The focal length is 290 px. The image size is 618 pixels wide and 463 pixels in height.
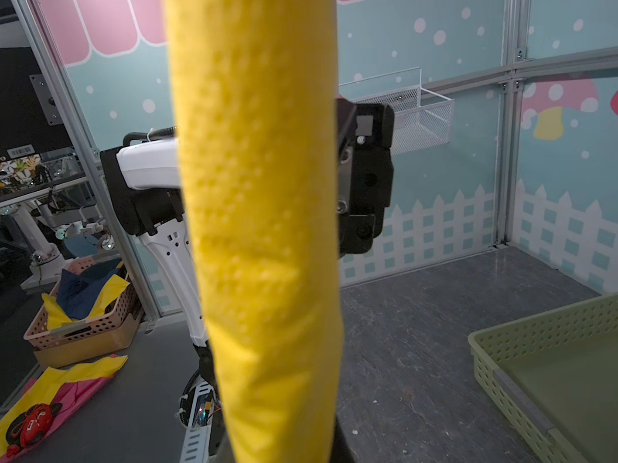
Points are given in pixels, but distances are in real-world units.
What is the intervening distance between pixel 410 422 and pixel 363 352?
143 mm

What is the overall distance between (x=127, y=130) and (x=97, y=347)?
497 mm

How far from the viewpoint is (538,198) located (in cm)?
77.3

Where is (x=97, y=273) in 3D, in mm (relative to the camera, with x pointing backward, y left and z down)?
(-842, 643, 119)

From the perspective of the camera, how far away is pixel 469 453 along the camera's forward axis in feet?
1.423

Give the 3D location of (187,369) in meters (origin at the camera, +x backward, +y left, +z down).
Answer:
(-0.625, 0.265, 0.278)

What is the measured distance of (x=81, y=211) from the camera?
2.511 ft

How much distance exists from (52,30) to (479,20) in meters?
0.943

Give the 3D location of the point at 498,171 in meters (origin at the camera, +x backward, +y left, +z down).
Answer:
(-0.836, -0.512, -0.157)

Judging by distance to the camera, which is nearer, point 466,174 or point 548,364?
point 548,364

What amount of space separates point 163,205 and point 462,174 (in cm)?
76.0

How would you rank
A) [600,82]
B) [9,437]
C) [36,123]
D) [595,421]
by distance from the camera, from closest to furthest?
[595,421] < [9,437] < [600,82] < [36,123]

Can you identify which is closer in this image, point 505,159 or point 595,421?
point 595,421

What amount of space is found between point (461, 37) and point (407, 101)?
18.5 cm

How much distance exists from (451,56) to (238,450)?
855 mm

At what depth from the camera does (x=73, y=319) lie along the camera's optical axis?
67.6cm

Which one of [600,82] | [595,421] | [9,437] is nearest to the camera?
[595,421]

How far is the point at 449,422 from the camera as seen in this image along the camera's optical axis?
470mm

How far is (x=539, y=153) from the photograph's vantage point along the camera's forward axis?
74.2cm

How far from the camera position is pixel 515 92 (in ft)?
2.427

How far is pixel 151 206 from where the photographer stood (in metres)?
0.401

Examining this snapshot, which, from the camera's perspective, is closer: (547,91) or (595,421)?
(595,421)

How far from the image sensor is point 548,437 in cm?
37.7
